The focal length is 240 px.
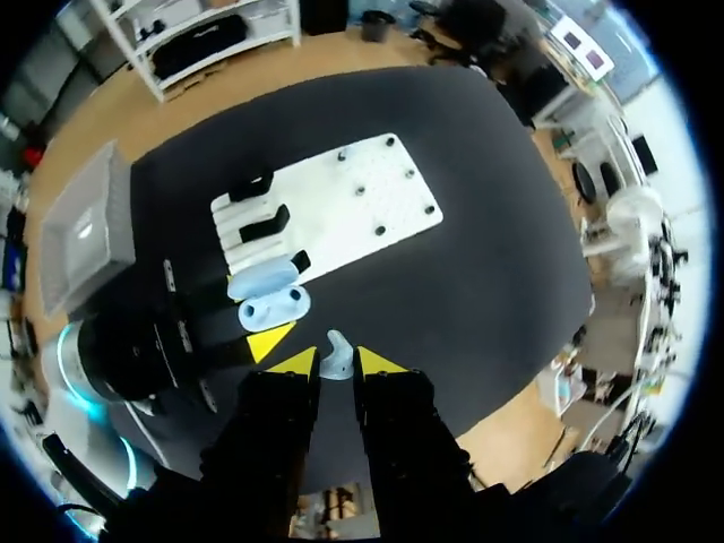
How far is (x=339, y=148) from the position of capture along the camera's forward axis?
321 millimetres

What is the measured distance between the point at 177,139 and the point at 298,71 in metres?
1.376

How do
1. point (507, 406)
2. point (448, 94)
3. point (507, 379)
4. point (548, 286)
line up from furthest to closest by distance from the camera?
1. point (507, 406)
2. point (448, 94)
3. point (548, 286)
4. point (507, 379)

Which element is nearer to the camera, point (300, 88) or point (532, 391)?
point (300, 88)

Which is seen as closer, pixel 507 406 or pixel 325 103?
pixel 325 103

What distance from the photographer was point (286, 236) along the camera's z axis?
297 millimetres

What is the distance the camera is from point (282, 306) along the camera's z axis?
0.502ft

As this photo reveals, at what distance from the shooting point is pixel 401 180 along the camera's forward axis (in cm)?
32.1

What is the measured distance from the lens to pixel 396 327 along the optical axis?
299 mm

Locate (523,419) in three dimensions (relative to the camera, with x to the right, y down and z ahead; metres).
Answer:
(0.827, 0.728, 0.710)

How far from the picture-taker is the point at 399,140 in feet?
1.101

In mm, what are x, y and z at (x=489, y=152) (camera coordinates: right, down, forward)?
(264, -208, 352)

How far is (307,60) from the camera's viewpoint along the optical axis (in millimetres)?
1214

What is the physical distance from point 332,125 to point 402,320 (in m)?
0.309

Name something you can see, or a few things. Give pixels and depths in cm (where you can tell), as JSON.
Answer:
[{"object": "case", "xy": [273, 309], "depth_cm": 15.2}, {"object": "small light blue earbud", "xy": [336, 350]}]

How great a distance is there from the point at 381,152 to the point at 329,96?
14.9cm

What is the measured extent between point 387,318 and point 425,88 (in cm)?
43.5

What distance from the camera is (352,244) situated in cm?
30.3
